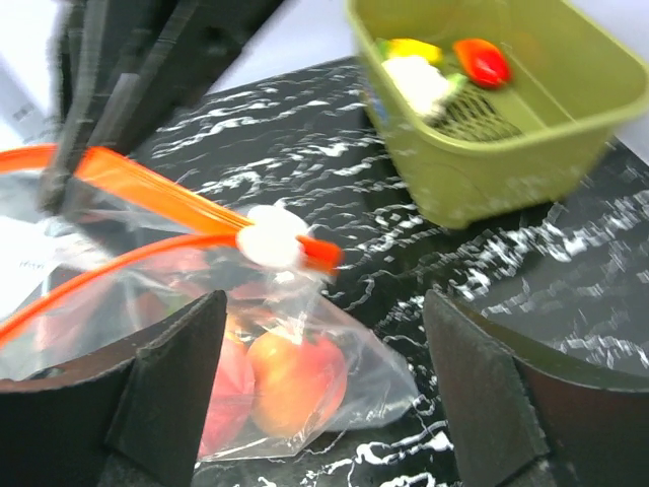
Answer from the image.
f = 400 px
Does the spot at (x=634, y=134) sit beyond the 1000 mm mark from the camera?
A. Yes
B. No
B
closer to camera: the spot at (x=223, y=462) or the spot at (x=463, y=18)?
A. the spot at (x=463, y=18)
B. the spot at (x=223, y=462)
B
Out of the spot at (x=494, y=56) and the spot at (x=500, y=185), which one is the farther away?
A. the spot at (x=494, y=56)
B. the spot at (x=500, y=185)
A
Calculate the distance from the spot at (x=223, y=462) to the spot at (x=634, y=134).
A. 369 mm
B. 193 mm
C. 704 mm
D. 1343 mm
C
